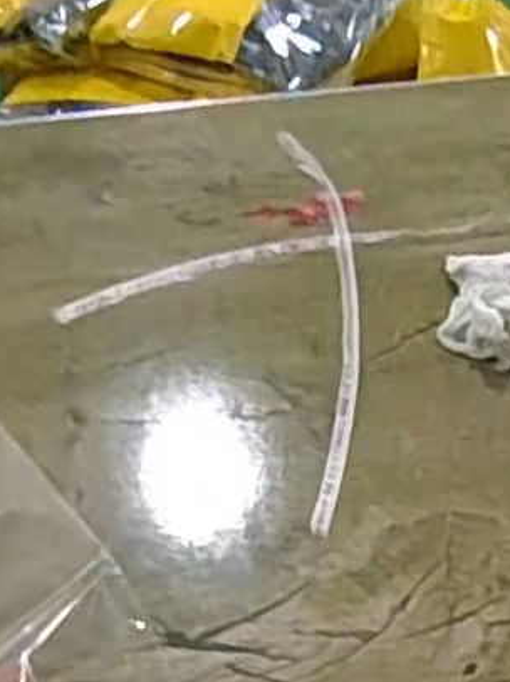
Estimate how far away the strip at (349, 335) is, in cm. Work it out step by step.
Edges: (291, 134), (324, 538)
Actual size ~ 21.1 cm
Size in pixels = sqrt((324 - 291)**2 + (538 - 134)**2) = 405 px
Focal length ~ 1140 px
Depth = focal length * actual size / size in pixels = 1140 * 21.1 / 405 = 59.4 cm
